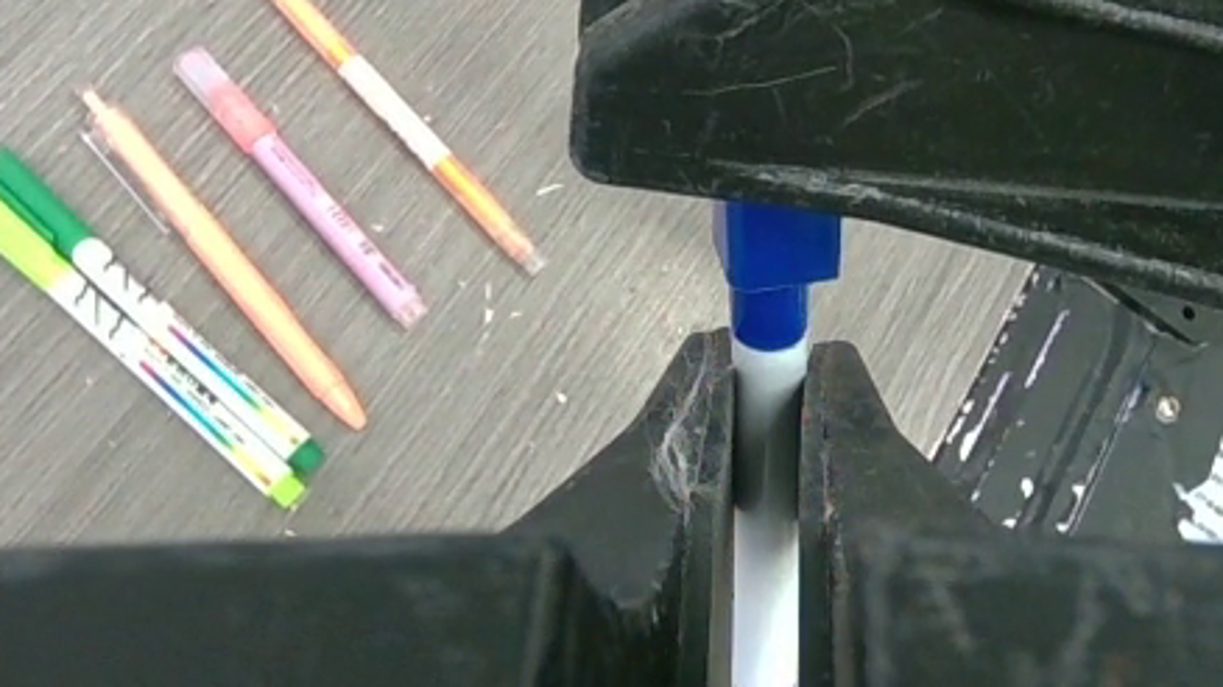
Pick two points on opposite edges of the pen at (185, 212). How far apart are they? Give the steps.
Real span ~ 14.3 cm
Edges: (86, 93), (361, 424)
Span in pixels = sqrt((361 - 86)**2 + (424 - 93)**2) = 430 px
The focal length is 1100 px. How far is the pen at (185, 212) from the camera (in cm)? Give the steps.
Distance from the camera = focal length * real span / span in pixels = 1100 * 14.3 / 430 = 36.6 cm
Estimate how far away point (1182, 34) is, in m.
0.089
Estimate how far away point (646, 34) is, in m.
0.090
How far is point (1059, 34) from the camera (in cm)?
9.1
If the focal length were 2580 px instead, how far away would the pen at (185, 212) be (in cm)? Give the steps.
Distance from the camera = focal length * real span / span in pixels = 2580 * 14.3 / 430 = 85.8 cm
